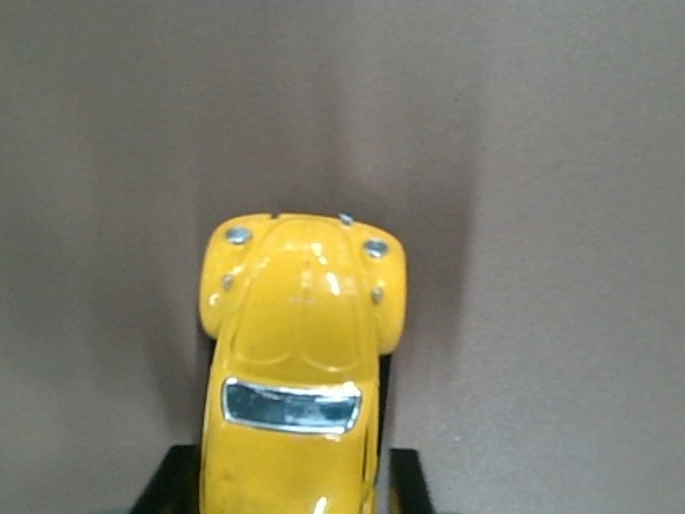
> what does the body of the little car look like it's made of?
shiny painted metal or plastic
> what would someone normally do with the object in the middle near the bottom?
it's a toy car, so it's for playing with or collecting.
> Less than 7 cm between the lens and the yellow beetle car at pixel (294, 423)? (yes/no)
no
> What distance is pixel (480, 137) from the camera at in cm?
14.8 cm
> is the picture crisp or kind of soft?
a bit soft and grainy
